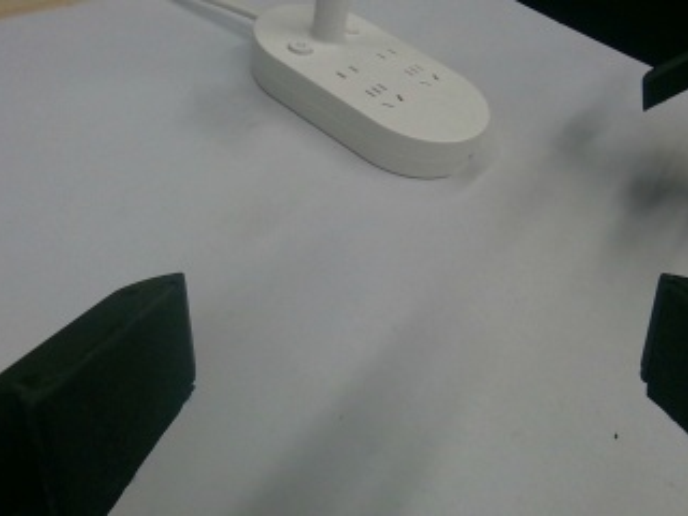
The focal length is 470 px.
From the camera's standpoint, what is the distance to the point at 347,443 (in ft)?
0.623

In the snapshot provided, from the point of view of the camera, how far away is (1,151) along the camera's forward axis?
25.4cm

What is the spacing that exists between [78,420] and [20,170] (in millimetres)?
237

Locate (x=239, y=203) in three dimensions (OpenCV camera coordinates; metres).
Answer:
(-0.056, -0.030, 0.259)

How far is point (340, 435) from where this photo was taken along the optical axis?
19.2 cm

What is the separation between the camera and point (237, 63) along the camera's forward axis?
34.0 centimetres

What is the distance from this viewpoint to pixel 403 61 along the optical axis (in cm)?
32.4

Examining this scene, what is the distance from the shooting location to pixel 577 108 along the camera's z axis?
38.8 centimetres

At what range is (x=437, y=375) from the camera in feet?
0.705

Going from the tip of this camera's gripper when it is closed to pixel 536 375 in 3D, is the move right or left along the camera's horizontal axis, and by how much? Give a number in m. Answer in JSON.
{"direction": "right", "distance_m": 0.078}

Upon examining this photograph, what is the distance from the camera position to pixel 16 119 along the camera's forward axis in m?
0.270

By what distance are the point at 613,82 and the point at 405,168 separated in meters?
0.287

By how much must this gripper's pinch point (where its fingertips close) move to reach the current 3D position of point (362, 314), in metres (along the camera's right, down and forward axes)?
(-0.008, 0.020, 0.116)

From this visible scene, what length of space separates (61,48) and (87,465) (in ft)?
1.106

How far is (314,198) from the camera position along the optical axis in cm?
27.1

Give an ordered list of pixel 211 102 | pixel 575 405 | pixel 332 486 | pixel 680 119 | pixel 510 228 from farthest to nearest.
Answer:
1. pixel 680 119
2. pixel 211 102
3. pixel 510 228
4. pixel 575 405
5. pixel 332 486

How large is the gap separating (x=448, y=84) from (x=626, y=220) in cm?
15.4

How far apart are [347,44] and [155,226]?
0.185 m

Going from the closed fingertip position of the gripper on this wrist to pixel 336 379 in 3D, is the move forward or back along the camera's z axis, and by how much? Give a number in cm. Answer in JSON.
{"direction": "forward", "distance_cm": 9.4}

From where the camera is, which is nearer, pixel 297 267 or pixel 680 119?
pixel 297 267

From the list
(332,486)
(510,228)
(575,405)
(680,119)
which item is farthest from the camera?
(680,119)

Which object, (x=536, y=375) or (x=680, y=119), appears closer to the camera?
(x=536, y=375)

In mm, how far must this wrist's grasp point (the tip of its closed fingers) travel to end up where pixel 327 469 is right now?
106

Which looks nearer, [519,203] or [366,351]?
[366,351]

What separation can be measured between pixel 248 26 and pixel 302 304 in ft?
0.844

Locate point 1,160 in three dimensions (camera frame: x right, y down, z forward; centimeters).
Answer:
(-17.6, -5.0, 25.0)

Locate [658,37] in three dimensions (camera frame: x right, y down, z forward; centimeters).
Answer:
(37.2, -26.1, 52.3)
